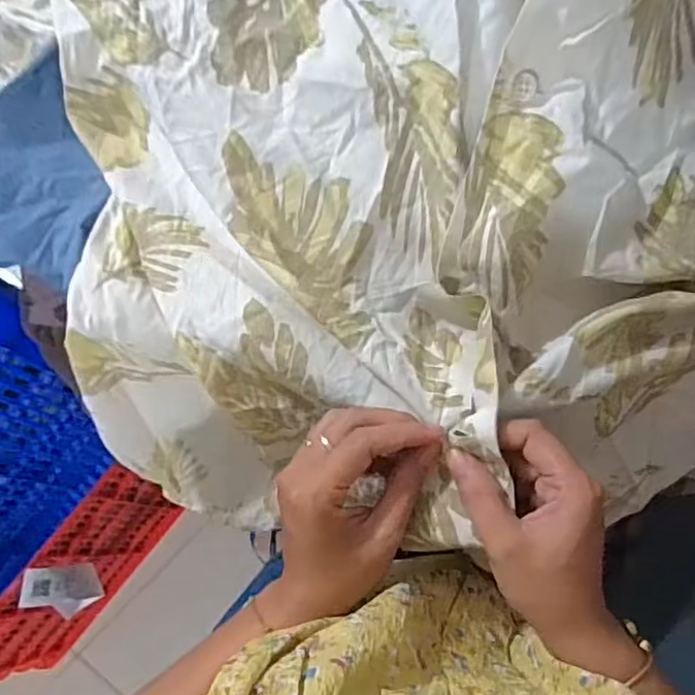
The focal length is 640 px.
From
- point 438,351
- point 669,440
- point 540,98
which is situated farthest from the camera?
point 669,440

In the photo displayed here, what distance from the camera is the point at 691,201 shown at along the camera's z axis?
0.32 m

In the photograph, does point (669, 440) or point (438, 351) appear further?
point (669, 440)

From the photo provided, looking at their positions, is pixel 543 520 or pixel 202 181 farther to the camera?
pixel 202 181

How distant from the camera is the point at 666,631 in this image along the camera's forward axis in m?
0.56

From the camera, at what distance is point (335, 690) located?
235 mm

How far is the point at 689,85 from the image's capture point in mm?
314

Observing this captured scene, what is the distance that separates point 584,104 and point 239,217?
0.18 meters

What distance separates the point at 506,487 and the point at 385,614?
89 mm

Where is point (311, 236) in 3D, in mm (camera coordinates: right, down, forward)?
(-15, -55, 369)

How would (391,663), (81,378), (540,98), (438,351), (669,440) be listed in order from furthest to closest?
(81,378) → (669,440) → (438,351) → (540,98) → (391,663)

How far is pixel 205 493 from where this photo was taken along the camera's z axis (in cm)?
53.7

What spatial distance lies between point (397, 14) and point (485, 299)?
13.6 centimetres

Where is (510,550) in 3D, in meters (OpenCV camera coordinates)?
(0.081, 0.100, 0.292)

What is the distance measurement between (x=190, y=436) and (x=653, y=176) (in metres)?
0.36

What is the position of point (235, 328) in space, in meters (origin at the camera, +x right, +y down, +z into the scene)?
(-0.059, -0.006, 0.386)

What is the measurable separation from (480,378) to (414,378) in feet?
0.12

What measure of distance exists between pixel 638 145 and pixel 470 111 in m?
0.09

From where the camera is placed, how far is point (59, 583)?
98.5 cm

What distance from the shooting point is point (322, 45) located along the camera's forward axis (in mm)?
355

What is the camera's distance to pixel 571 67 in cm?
31.0

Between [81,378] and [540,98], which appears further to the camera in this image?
[81,378]

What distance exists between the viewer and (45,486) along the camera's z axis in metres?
0.90
